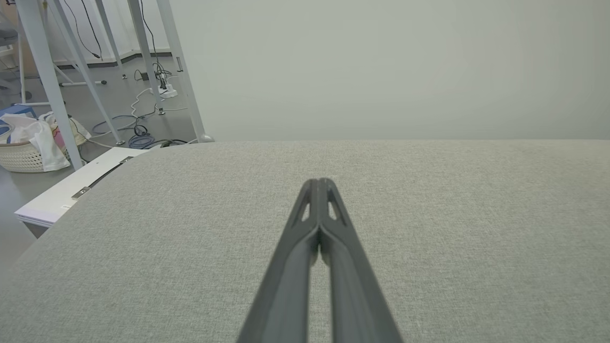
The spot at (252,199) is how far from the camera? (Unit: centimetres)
Looking through the camera, the spot at (252,199) is about 32.5 centimetres away.

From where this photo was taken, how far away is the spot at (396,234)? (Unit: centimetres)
Along the camera's viewing axis, the spot at (396,234) is 26.9 centimetres out.

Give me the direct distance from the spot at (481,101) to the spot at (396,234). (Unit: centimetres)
The Euclidean distance from the spot at (481,101) to the spot at (396,234) measures 53.4 centimetres.

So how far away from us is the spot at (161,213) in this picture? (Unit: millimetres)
The distance between the lens and the spot at (161,213) is 317 millimetres.

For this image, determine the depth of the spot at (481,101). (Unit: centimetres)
From the viewpoint of this photo, the spot at (481,101) is 61.3 centimetres away.

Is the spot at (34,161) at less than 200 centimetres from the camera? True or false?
True.

